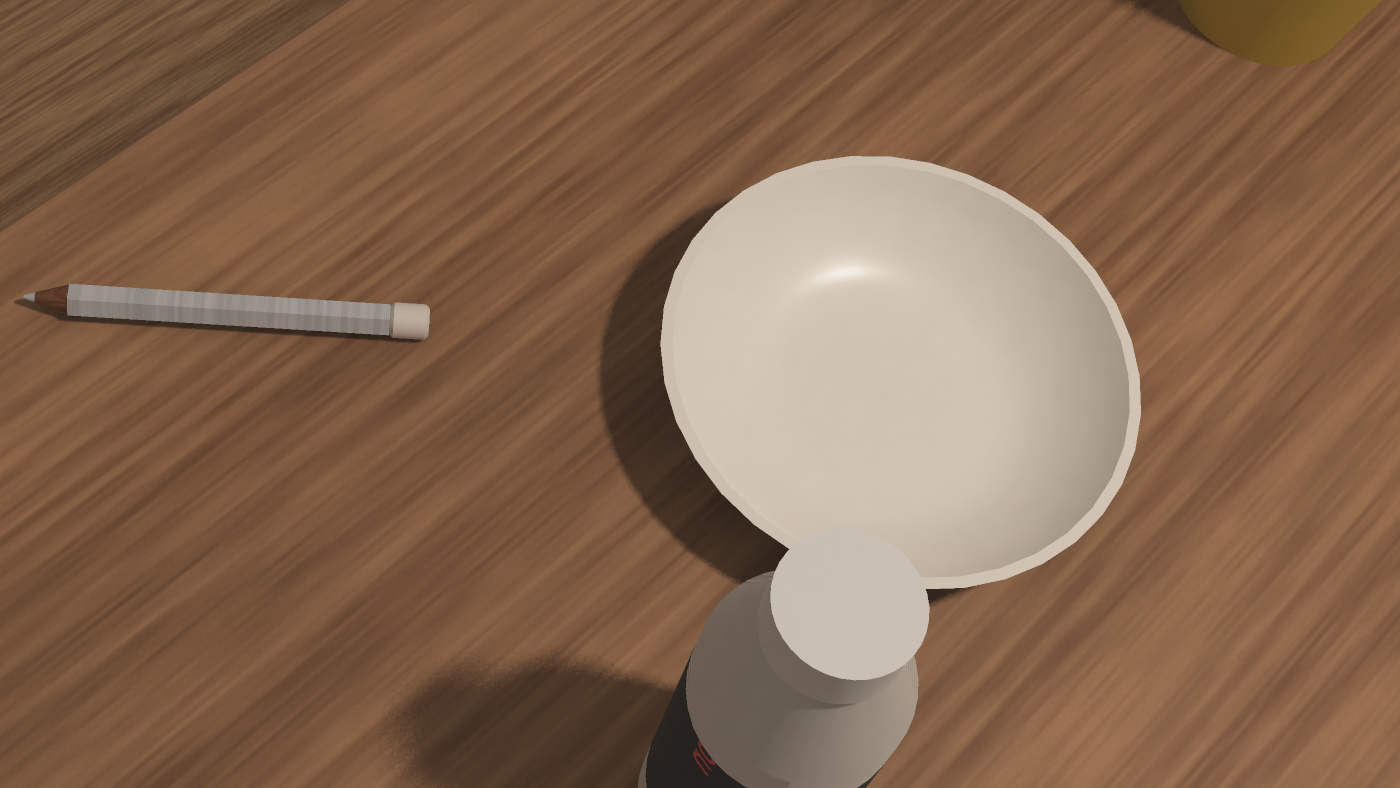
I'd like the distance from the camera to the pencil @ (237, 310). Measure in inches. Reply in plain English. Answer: Roughly 20.1 in.
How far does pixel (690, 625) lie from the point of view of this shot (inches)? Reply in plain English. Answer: It's about 19.7 in away.
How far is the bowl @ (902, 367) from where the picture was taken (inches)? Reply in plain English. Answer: The bowl @ (902, 367) sits about 21.2 in away.
